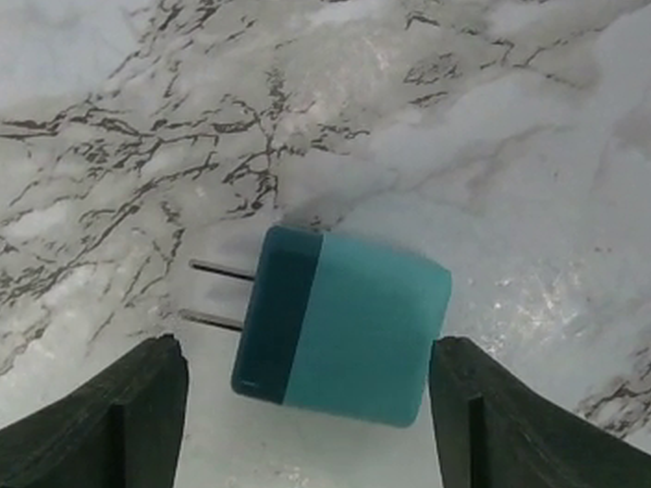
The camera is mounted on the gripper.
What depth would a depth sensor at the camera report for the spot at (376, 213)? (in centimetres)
About 18.9 cm.
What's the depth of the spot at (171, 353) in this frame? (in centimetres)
About 13.6 cm.
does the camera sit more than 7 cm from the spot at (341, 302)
Yes.
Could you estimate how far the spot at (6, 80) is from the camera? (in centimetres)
About 18.5 cm.
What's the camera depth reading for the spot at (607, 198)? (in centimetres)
About 19.0 cm.
